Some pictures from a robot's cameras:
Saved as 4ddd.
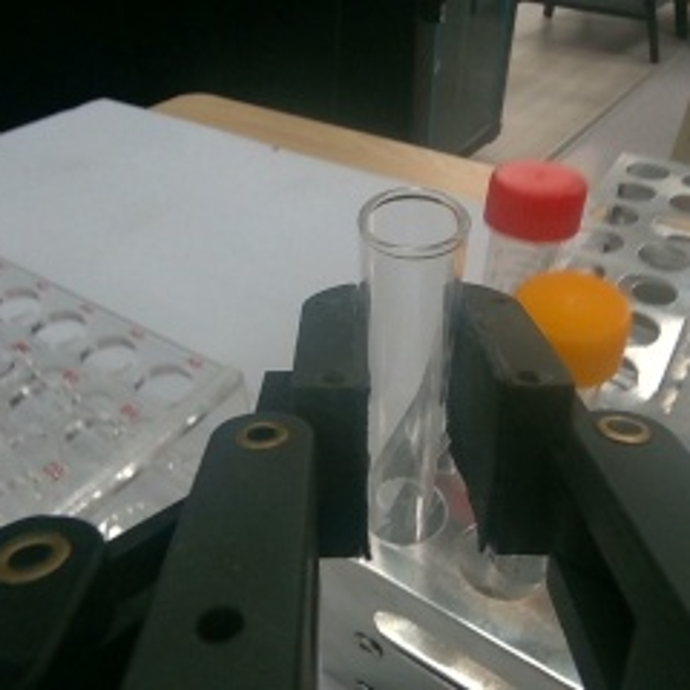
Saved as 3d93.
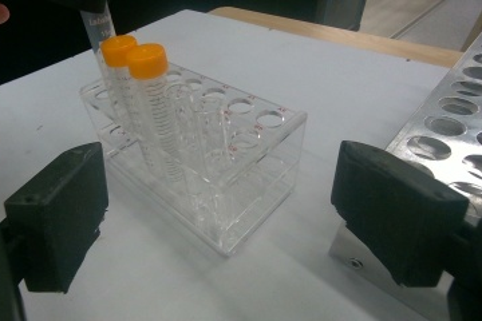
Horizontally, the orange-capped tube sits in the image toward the left.
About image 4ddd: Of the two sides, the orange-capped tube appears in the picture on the right.
